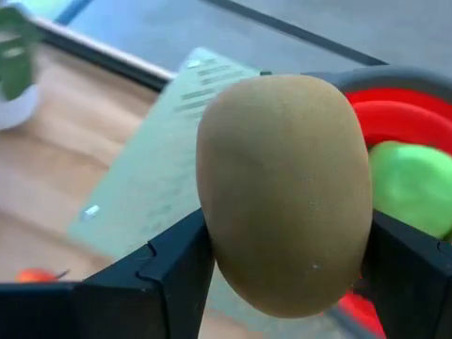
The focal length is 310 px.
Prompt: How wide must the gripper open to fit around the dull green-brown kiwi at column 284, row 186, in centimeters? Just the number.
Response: 4.7

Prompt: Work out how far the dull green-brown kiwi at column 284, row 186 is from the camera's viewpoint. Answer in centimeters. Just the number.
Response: 7.7

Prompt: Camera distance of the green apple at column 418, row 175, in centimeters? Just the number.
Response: 20.2

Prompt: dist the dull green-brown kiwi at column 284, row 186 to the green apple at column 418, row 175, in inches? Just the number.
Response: 6.3

